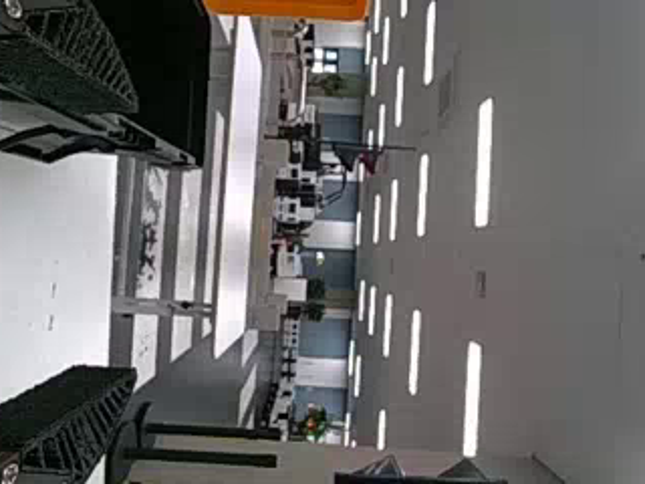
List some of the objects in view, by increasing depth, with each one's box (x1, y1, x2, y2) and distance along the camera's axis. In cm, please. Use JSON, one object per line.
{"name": "black metal frame", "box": [105, 401, 280, 484], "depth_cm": 253.0}
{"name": "ceiling light", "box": [464, 341, 482, 458], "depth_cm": 427.5}
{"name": "ceiling light", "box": [474, 99, 494, 228], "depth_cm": 435.6}
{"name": "ceiling light", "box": [407, 311, 421, 395], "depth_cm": 674.4}
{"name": "ceiling light", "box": [423, 2, 435, 85], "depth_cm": 689.7}
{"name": "ceiling light", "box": [389, 179, 399, 242], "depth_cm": 892.7}
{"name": "green potted plant", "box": [302, 300, 327, 323], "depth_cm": 1230.1}

